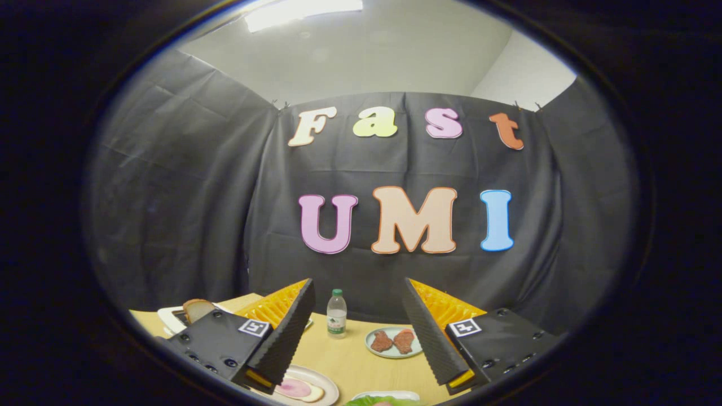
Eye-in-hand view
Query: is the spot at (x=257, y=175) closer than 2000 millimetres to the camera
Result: Yes
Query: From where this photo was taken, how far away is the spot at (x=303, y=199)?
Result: That's 852 millimetres.
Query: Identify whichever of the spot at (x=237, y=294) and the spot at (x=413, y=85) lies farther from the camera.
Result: The spot at (x=413, y=85) is more distant.
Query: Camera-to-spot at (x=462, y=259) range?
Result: The camera is 674 millimetres from the spot at (x=462, y=259).
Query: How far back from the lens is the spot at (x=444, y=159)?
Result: 748 millimetres, roughly.
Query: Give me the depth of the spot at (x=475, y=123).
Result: About 724 millimetres from the camera.
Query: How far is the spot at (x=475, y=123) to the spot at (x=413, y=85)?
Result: 1339 millimetres
